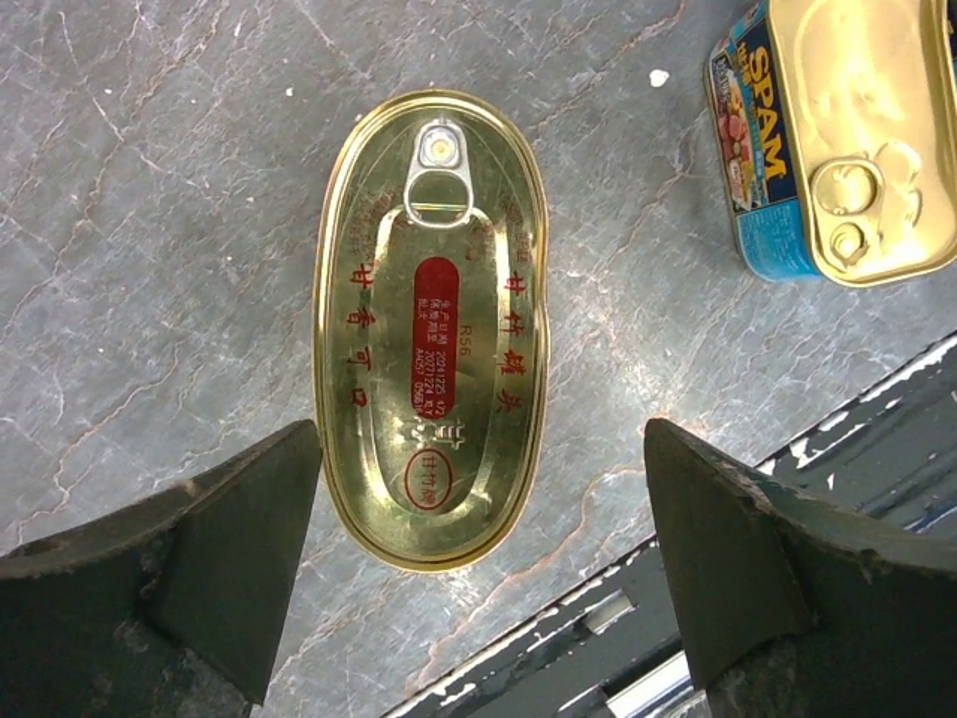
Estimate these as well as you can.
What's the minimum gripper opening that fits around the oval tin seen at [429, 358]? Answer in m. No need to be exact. 0.07 meters
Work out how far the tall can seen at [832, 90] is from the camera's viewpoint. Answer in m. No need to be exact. 0.17 meters
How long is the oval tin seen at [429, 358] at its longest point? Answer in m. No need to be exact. 0.15 meters
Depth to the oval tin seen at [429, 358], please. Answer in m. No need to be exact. 0.18 meters
